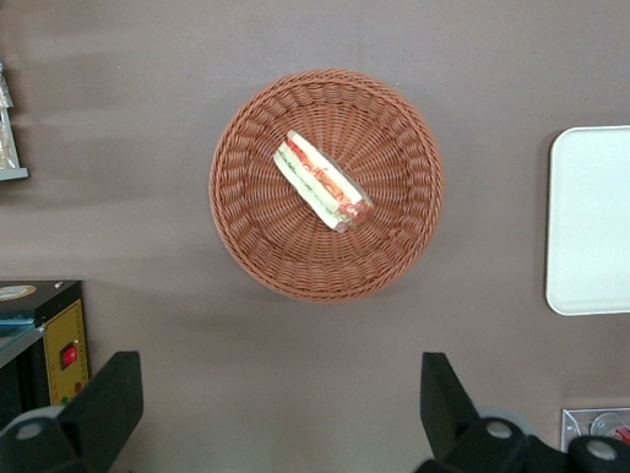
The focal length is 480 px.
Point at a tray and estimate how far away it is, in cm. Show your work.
Position in the image: (629, 188)
Edge pixels: (627, 126), (627, 311)
Size in the image = 311 - 126 = 185 px
Physical size ≈ 25.5 cm
Depth = focal length × physical size / size in the image = 480 × 25.5 / 185 = 66.2 cm
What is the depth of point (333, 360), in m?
0.660
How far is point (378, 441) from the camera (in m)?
0.678
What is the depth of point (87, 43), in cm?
58.8
